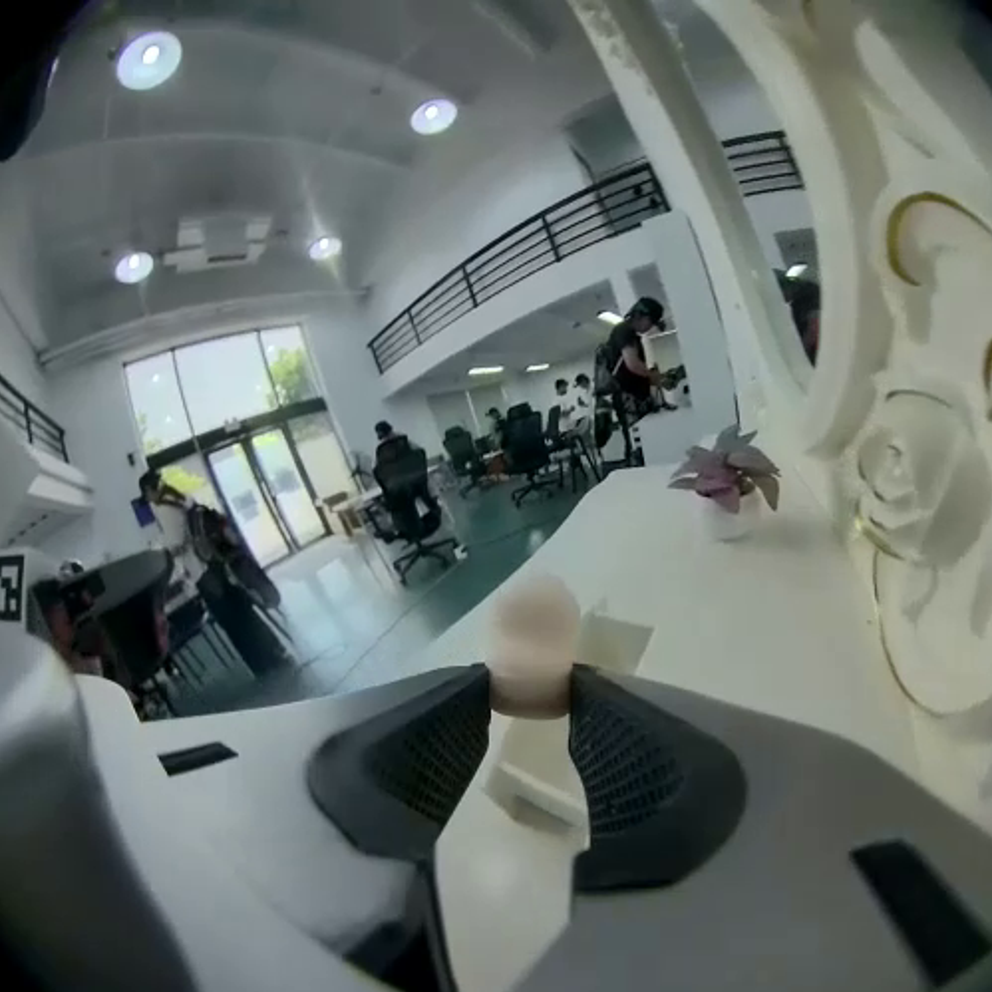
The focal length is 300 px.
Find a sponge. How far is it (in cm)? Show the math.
Pixel: (537, 641)
Endpoints: (487, 641), (578, 648)
Span in pixels = √((578 − 487)² + (648 − 641)²) = 91 px
Actual span ≈ 3.4 cm
Distance from the camera = focal length × actual span ÷ span in pixels = 300 × 3.4 ÷ 91 = 11.2 cm
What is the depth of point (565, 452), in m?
3.553
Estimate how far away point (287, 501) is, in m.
4.457
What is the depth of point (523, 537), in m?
2.609
